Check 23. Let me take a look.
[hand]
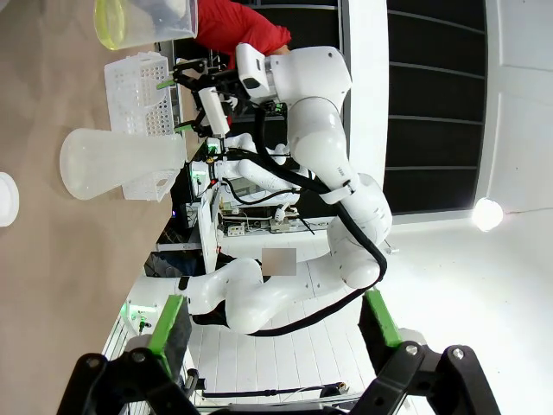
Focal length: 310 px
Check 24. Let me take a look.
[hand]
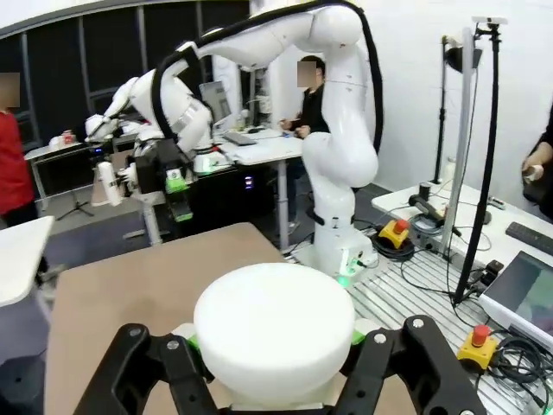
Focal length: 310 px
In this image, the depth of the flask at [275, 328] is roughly 0.3 ft.
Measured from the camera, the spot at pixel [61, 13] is 8.9 ft away.
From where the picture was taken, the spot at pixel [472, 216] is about 3.5 ft away.
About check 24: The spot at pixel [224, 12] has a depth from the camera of 13.7 ft.
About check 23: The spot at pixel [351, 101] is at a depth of 13.9 ft.
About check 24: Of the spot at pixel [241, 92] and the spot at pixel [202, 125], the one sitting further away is the spot at pixel [241, 92].
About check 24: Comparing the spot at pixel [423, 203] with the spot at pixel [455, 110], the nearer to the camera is the spot at pixel [423, 203].
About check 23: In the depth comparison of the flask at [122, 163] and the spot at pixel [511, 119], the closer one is the flask at [122, 163].
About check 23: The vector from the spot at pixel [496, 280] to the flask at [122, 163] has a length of 14.4 ft.
